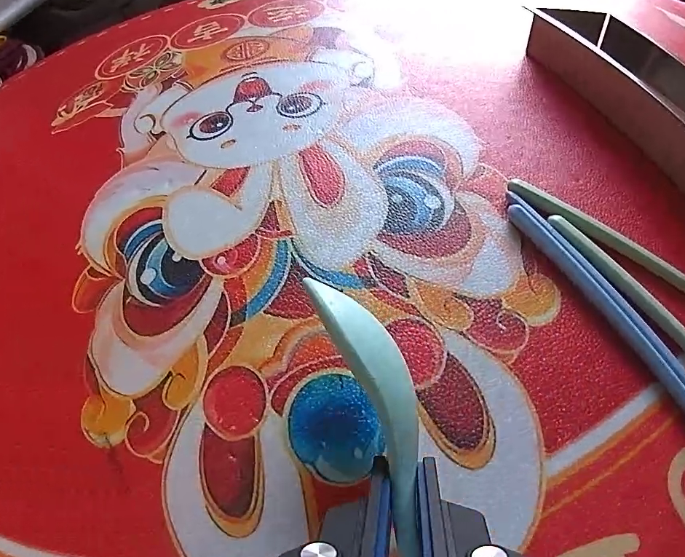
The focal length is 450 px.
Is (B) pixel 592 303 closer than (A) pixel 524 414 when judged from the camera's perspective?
No

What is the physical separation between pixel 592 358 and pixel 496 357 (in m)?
0.039

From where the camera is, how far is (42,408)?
15.4cm

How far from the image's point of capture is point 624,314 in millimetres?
151

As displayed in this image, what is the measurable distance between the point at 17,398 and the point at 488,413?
19.9 cm

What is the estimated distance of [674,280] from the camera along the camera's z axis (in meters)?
0.162

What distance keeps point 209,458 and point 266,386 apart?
3.2cm

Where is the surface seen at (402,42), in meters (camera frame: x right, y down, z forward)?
(0.038, -0.179, 0.303)

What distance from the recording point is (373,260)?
0.182 m

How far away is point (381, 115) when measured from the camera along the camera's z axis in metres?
0.243

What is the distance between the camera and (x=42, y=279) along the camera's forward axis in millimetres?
196

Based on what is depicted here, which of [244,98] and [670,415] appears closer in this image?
[670,415]

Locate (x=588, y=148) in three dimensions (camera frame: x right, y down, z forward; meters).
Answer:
(0.136, -0.080, 0.222)

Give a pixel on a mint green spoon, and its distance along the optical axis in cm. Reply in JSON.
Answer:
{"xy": [369, 373], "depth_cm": 10.9}

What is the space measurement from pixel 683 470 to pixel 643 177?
0.541 ft

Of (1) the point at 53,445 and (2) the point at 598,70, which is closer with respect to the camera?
(1) the point at 53,445

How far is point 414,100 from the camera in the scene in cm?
25.2

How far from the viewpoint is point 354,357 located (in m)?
0.111
